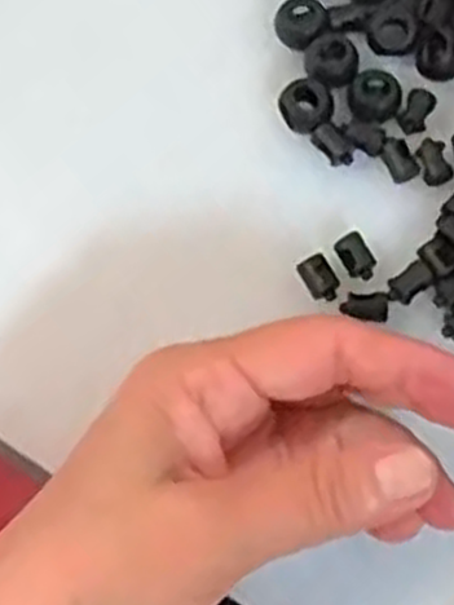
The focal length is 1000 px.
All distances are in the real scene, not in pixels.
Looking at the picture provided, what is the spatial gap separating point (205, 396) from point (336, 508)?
4.3cm

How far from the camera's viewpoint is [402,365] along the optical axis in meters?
0.26

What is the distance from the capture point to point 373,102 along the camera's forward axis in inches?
12.60

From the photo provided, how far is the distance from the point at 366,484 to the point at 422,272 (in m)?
0.09

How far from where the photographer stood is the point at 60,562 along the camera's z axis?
0.773 ft

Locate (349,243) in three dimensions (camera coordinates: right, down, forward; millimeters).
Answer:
(38, -18, 307)

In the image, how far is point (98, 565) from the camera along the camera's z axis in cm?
23.3

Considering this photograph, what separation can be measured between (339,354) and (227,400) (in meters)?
0.03

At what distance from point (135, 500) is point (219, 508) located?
2.0 centimetres

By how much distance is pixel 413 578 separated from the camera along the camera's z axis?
0.942 feet

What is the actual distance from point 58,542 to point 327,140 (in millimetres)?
153

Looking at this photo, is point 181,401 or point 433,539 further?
point 433,539

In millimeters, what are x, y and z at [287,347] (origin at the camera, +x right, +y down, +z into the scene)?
(16, 11, 257)

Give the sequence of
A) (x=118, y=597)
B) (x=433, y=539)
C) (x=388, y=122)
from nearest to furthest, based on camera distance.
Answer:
(x=118, y=597) < (x=433, y=539) < (x=388, y=122)

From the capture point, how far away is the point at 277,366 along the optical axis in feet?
0.84

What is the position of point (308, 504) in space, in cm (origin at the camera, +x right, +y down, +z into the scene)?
(2.0, 4.8, 23.8)

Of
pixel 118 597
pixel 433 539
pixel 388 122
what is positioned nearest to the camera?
pixel 118 597

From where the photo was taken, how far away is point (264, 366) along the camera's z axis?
0.26 metres

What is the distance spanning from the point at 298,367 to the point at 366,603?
0.08 meters

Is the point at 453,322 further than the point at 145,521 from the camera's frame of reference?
Yes

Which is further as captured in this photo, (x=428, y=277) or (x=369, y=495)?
(x=428, y=277)

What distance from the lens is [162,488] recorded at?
238mm

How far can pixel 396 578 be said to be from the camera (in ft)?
0.94
